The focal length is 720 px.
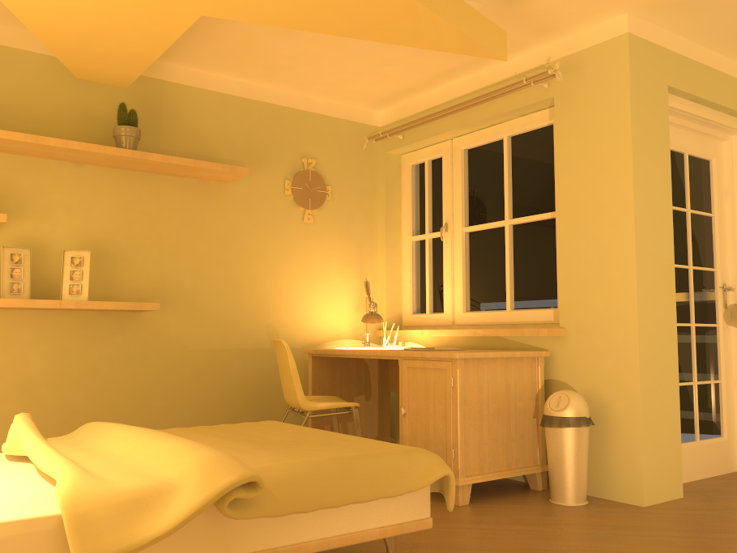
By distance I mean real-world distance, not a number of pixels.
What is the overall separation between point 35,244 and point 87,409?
0.91 m

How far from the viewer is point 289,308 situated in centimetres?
461

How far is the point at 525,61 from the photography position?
410 centimetres

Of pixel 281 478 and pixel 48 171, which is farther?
pixel 48 171

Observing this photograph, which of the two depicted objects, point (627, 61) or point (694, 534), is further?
point (627, 61)

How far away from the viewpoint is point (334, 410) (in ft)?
14.1

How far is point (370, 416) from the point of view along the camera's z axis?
4731mm

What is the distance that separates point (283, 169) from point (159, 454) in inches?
113

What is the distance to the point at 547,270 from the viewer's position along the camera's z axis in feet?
13.4

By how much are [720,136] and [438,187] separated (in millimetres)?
1741

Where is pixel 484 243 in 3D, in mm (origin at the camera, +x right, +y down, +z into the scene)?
(726, -208, 4499)

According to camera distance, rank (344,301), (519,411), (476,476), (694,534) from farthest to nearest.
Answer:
(344,301), (519,411), (476,476), (694,534)

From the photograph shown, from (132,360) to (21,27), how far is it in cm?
185

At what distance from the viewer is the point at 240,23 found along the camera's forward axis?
3.68m

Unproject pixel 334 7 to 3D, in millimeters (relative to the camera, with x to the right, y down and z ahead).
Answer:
(-139, -1112, 2969)

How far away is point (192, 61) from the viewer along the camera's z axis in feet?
13.8

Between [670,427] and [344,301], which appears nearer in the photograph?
[670,427]

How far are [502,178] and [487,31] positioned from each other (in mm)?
1174

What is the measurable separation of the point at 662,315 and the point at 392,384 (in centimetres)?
186

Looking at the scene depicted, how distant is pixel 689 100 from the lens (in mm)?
3996

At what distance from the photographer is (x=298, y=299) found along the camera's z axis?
4656 mm

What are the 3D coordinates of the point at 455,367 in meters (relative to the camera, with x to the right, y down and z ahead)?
(0.42, 0.44, 3.46)

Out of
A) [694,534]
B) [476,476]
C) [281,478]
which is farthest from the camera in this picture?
[476,476]
